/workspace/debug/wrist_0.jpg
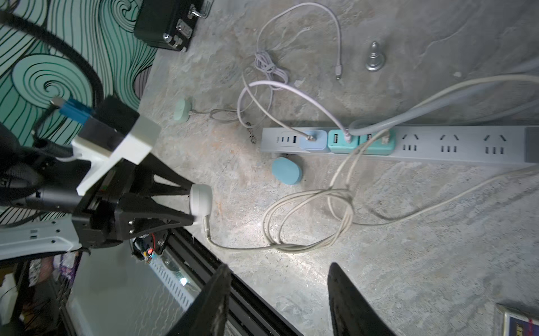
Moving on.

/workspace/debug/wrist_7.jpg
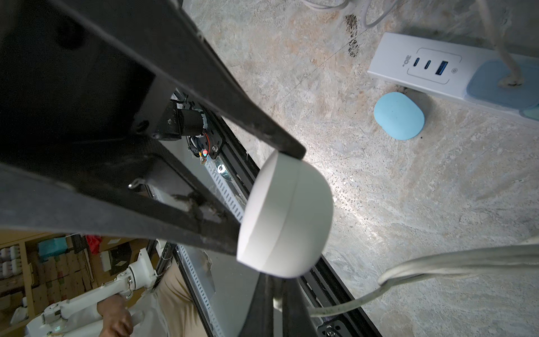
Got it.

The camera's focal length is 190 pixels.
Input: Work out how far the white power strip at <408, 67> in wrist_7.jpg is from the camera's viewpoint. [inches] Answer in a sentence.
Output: Relative to the camera, the white power strip at <408, 67> in wrist_7.jpg sits at a depth of 8 inches.
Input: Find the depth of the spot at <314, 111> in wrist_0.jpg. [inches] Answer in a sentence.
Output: The estimated depth of the spot at <314, 111> in wrist_0.jpg from the camera is 14 inches.
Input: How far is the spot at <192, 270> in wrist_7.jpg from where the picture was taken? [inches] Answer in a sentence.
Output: Measured from the camera, the spot at <192, 270> in wrist_7.jpg is 27 inches away.
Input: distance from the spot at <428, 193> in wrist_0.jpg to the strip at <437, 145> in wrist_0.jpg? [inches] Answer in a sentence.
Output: As the crow flies, the spot at <428, 193> in wrist_0.jpg to the strip at <437, 145> in wrist_0.jpg is 3 inches.
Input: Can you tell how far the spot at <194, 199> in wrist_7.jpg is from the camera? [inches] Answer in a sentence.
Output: Seen from the camera, the spot at <194, 199> in wrist_7.jpg lies at a depth of 4 inches.
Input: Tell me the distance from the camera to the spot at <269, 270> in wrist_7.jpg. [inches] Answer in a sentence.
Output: From where the picture was taken, the spot at <269, 270> in wrist_7.jpg is about 2 inches away.
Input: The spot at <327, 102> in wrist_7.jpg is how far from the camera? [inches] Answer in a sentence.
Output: The distance from the camera to the spot at <327, 102> in wrist_7.jpg comes out to 12 inches.
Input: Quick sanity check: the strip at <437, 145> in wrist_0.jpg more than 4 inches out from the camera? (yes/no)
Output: Yes.
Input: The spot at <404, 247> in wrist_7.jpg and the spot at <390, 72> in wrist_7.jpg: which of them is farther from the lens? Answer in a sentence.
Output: Of the spot at <404, 247> in wrist_7.jpg and the spot at <390, 72> in wrist_7.jpg, the more distant from the viewpoint is the spot at <404, 247> in wrist_7.jpg.
